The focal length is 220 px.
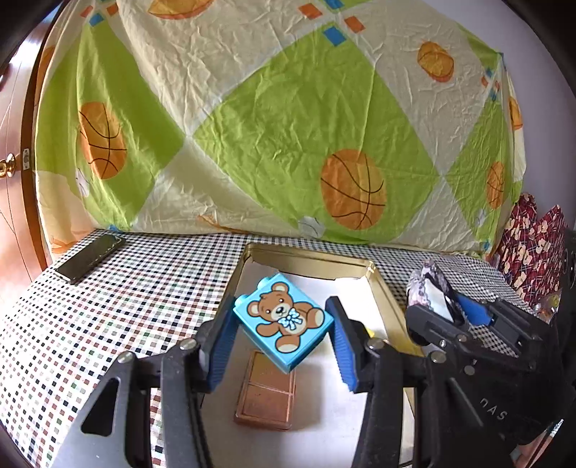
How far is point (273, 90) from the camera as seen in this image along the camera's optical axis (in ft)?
0.98

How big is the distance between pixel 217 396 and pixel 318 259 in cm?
23.6

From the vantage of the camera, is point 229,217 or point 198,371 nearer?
point 198,371

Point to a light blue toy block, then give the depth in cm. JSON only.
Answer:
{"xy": [284, 320], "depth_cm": 9.6}

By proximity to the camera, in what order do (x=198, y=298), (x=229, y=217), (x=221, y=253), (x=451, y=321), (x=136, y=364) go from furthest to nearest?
(x=229, y=217) > (x=221, y=253) > (x=198, y=298) > (x=451, y=321) > (x=136, y=364)

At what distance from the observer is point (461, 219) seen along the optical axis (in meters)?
0.47

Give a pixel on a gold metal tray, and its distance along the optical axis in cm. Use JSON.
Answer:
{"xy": [382, 292], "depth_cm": 26.9}

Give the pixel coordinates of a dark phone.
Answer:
(90, 257)

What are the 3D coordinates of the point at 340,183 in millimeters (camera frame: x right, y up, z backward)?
(111, 117, -391)

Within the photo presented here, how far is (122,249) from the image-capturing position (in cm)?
33.8

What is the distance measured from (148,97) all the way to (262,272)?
38.1 cm

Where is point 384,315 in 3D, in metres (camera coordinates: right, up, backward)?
(0.133, -0.089, -0.253)

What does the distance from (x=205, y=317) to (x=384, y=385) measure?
0.23 m

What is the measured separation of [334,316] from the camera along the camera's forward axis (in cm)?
10.1

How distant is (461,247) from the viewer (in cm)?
51.0

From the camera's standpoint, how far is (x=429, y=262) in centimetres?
14.4

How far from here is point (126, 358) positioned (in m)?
0.06

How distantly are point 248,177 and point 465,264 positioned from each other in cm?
62.2

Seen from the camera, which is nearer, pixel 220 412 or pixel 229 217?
pixel 220 412

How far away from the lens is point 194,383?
63 millimetres

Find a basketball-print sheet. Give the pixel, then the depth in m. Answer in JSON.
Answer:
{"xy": [288, 126], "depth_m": 0.334}

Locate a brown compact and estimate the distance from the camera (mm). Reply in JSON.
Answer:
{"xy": [266, 392], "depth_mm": 145}
